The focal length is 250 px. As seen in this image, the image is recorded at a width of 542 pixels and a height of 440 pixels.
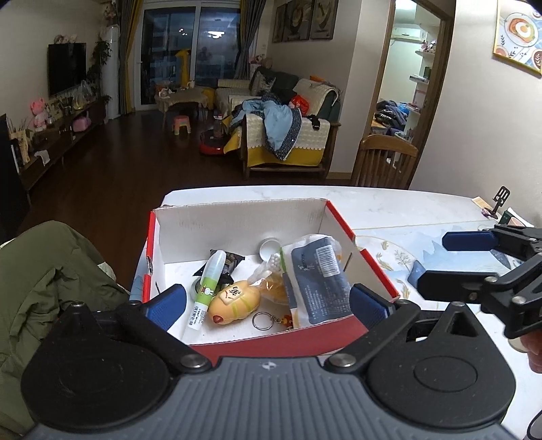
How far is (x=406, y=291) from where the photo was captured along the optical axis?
41.0 cm

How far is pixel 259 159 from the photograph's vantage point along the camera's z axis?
201.3 centimetres

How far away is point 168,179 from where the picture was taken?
6.679ft

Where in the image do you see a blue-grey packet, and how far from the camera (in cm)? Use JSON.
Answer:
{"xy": [322, 274], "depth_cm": 26.5}

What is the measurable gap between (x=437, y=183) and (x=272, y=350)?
1354mm

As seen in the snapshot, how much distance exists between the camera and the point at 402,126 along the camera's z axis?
307.8 centimetres

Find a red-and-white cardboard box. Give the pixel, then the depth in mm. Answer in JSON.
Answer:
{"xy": [237, 217], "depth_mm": 385}

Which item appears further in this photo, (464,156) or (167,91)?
(167,91)

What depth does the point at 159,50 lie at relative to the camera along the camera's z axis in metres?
3.420

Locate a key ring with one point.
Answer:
(261, 320)

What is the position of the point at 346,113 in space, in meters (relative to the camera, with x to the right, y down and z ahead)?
(0.683, -1.001, 2.025)

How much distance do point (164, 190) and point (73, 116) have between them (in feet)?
6.446

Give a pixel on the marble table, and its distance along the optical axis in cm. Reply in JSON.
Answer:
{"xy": [390, 203], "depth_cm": 66.2}

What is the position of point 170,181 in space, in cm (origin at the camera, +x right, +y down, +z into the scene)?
(-83.3, -38.0, 202.6)

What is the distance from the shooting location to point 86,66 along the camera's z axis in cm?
251.1

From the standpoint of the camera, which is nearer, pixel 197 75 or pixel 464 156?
pixel 464 156

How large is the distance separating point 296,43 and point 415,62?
1670mm

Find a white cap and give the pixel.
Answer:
(269, 249)

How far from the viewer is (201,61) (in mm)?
3807

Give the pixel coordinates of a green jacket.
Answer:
(51, 281)

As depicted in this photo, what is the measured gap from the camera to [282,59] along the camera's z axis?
3.230 meters

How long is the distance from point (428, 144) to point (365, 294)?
1.460 meters
